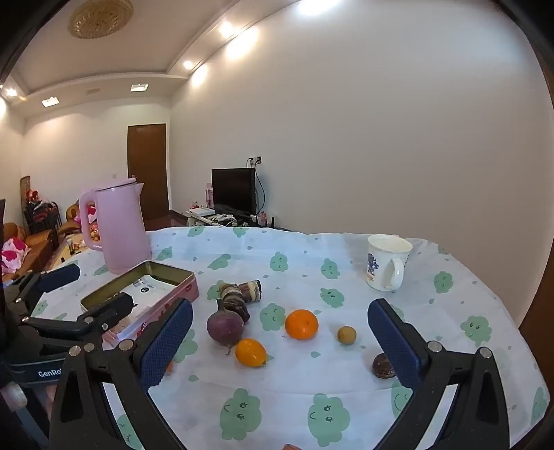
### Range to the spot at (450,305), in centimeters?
28.4 cm from the camera.

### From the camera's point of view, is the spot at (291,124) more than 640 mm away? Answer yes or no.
yes

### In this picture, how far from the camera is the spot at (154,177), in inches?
It's about 147.2 in away.

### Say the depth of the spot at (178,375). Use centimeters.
Its depth is about 20.4 cm.

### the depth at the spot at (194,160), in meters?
About 2.922 m.

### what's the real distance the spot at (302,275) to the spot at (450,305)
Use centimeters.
It's about 32.4 cm.

